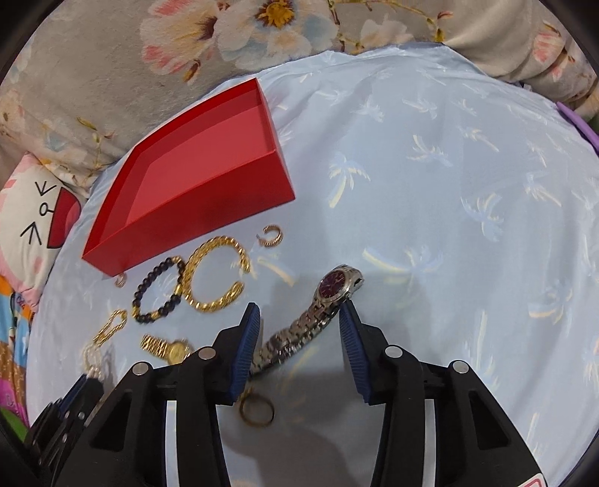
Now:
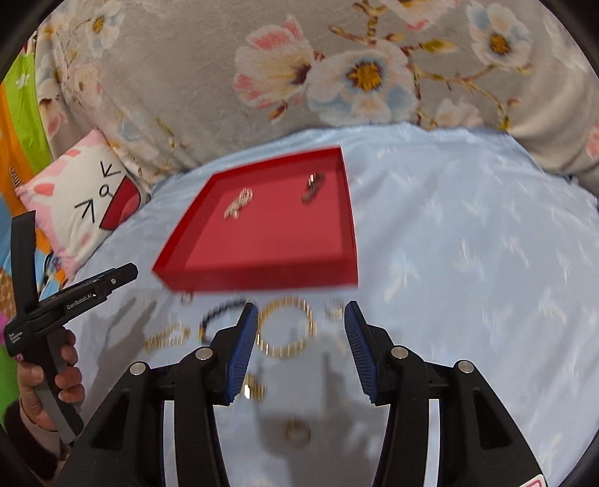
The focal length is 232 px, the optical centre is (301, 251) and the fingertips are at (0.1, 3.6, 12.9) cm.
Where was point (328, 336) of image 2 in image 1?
[267, 268]
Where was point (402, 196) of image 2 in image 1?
[332, 106]
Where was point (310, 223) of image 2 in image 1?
[233, 156]
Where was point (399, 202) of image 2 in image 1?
[329, 112]
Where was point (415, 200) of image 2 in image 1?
[348, 106]
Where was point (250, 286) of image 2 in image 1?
[176, 239]
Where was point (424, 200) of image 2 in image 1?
[359, 105]
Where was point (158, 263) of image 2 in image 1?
[88, 246]
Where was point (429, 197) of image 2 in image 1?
[364, 102]
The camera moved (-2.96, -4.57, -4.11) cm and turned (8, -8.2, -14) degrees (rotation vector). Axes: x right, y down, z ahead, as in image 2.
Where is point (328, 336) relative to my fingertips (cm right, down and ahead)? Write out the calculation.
Same point in image 1: (267, 268)
Lens distortion: too large to triangulate
Estimated depth ≈ 19.6 cm
Right of the camera ≈ 2.4 cm
Down from the camera ≈ 7.6 cm
Offset = (right, down, depth) - fingertips = (2.4, 7.6, 19.6) - (0.1, 3.6, 12.9) = (2.3, 4.0, 6.7) cm
Would the fingertips close on that exact spot? no
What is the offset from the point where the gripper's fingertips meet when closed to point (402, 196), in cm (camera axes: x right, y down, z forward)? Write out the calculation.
Same point in image 1: (332, 106)
Lens distortion: too large to triangulate
Estimated depth ≈ 29.3 cm
Right of the camera ≈ 14.0 cm
Down from the camera ≈ -7.7 cm
Offset = (right, down, depth) - fingertips = (14.0, -7.7, 29.3) - (0.1, 3.6, 12.9) = (13.9, -11.3, 16.4) cm
Would the fingertips close on that exact spot? no
